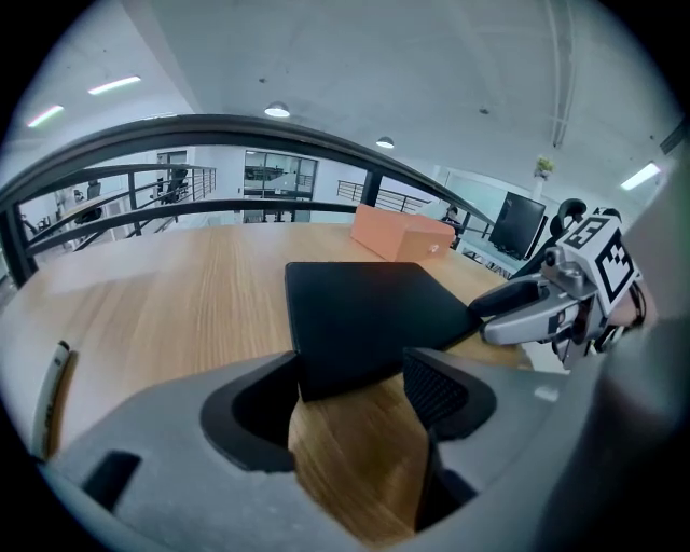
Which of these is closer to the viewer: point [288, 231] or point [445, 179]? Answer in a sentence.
It's point [288, 231].
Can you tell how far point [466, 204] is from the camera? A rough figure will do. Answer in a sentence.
It's 120 cm away.
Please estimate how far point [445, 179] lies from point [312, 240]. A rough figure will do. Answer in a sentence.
It's about 636 cm.
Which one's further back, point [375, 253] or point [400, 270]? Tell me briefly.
Point [375, 253].
